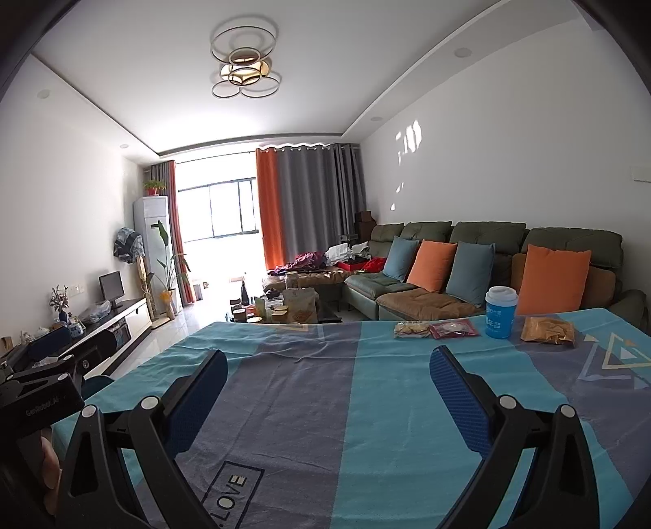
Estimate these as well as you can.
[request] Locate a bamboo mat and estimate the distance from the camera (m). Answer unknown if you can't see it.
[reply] unknown
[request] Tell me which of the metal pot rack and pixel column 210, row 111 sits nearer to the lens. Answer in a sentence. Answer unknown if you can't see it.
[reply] unknown
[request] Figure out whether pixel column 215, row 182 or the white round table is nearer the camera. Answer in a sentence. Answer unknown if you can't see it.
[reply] unknown
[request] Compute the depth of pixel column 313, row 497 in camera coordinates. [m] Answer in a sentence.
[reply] Pixel column 313, row 497 sits 0.138 m from the camera.
